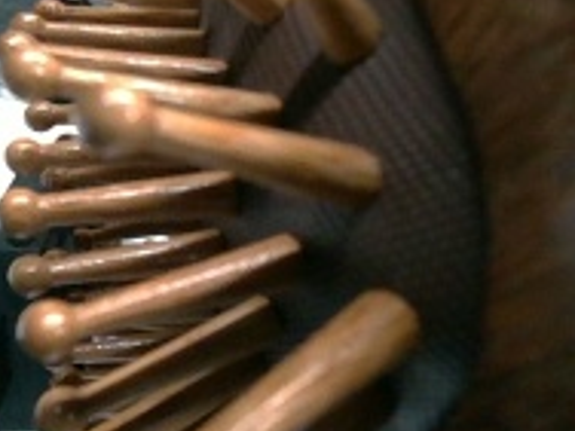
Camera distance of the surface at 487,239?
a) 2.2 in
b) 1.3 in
a

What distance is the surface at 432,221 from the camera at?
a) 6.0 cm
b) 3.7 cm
a

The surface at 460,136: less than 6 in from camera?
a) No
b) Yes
b

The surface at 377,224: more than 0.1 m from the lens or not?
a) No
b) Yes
a

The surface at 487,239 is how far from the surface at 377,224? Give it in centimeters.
1.1 cm

